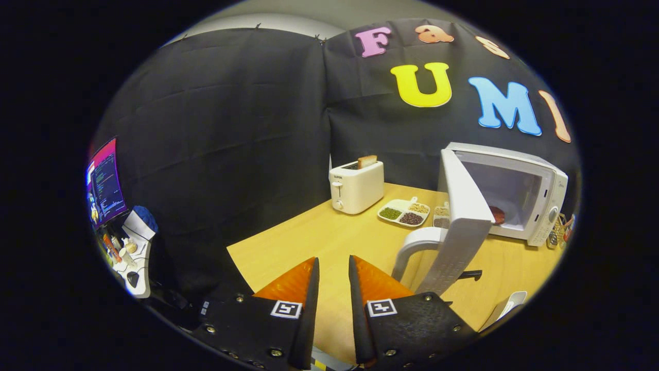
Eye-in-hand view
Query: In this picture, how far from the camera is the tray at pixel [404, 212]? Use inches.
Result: It's roughly 20.1 inches from the lens.
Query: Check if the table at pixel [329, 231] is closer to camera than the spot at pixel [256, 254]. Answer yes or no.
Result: No.
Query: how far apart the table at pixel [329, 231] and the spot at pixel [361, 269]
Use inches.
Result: Roughly 14.1 inches in a straight line.
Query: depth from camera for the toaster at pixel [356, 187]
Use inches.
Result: The depth is 19.6 inches.
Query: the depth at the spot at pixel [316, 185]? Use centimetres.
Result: About 96.0 centimetres.
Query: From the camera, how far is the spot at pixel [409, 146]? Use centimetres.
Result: I'd say 73.5 centimetres.
